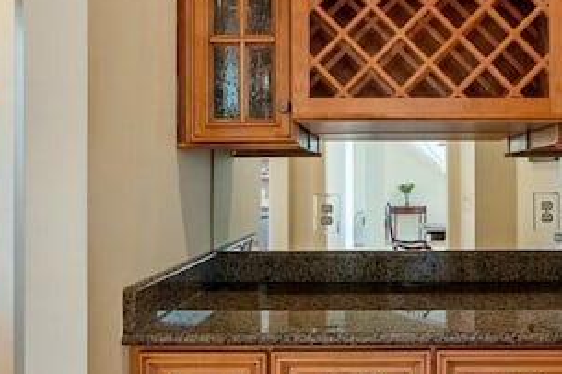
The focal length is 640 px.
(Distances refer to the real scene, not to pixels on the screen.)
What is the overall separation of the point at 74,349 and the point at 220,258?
3.17 feet

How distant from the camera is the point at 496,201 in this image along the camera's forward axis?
2.28 m

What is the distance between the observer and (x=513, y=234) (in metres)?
2.27

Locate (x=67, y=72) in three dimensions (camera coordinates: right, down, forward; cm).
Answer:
(-45, -25, 149)

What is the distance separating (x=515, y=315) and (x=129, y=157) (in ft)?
3.72

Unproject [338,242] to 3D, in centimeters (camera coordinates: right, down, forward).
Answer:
(22, 21, 240)

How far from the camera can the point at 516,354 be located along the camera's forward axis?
5.21 ft

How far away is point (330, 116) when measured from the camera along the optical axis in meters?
1.93

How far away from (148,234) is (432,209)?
3.37 feet

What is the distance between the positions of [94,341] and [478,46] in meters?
1.36

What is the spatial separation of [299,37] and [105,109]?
25.1 inches

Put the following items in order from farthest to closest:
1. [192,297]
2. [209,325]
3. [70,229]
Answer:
[192,297]
[209,325]
[70,229]

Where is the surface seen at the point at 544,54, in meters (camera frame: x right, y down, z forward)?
(0.81, -0.41, 1.87)

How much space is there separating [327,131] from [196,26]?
1.93 feet

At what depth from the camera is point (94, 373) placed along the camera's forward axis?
60.9 inches

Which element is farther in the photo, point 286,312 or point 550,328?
point 286,312

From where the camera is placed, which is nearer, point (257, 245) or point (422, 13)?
point (422, 13)

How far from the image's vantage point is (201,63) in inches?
78.5

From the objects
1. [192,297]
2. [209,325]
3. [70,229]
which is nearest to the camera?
[70,229]

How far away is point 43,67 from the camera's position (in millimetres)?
1500

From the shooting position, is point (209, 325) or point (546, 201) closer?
point (209, 325)

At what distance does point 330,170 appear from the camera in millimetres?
2393

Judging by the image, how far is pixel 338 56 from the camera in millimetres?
1978
